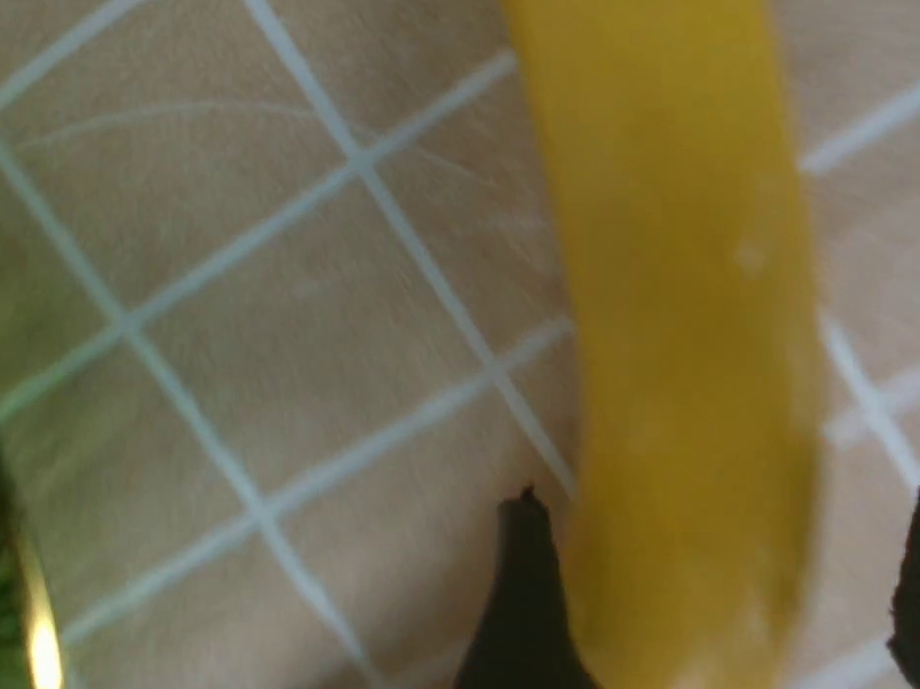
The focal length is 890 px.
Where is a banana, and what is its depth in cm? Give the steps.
Location: (677, 228)
Opposite edges: (577, 342), (817, 316)
Apparent size = √((817 − 577)² + (342 − 316)²) = 241 px
True size ≈ 3.7 cm
Distance = focal length × true size ÷ apparent size = 890 × 3.7 ÷ 241 = 13.7 cm
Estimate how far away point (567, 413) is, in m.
0.159
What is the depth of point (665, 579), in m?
0.145
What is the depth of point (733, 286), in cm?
13.5
